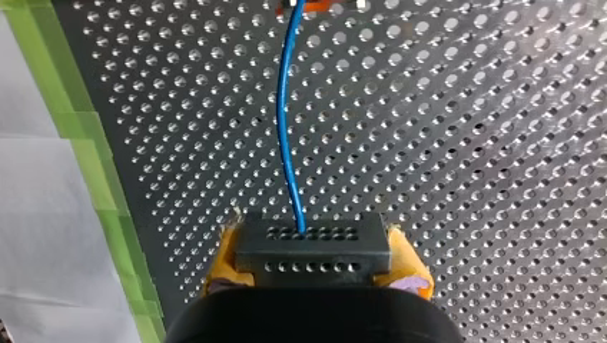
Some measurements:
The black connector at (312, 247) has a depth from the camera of 12 cm.
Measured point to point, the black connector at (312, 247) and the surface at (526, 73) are 27 cm apart.
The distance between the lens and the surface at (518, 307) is 41 cm.
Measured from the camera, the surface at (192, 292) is 49 cm away.
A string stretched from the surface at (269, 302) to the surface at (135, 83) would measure 35 cm.
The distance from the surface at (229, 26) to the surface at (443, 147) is 20 cm.
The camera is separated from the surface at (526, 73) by 31 cm.
